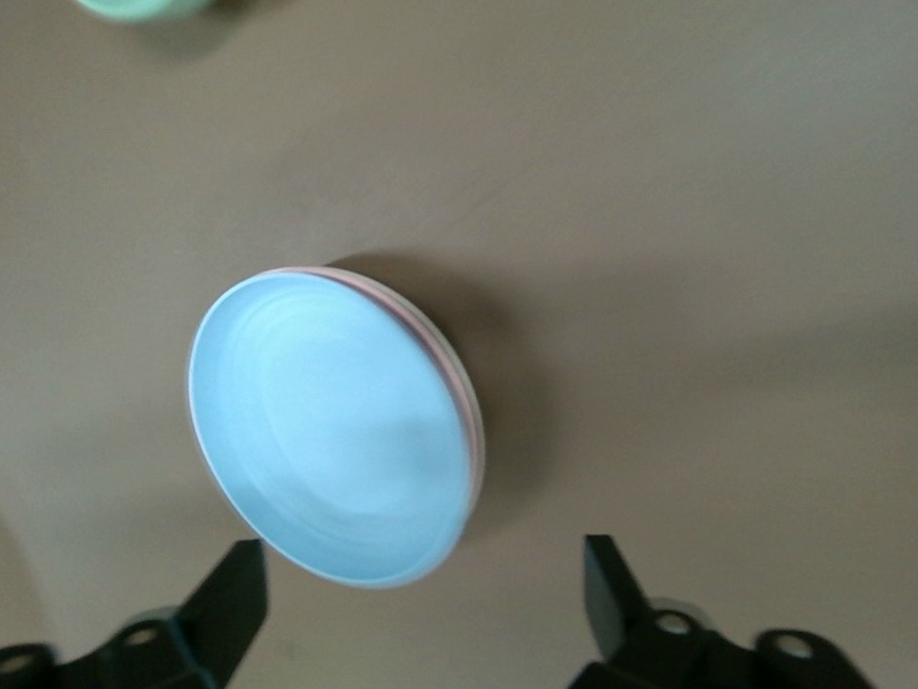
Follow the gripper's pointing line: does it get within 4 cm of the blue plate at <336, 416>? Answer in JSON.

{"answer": false}

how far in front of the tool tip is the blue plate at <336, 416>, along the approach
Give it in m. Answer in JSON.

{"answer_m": 0.168}

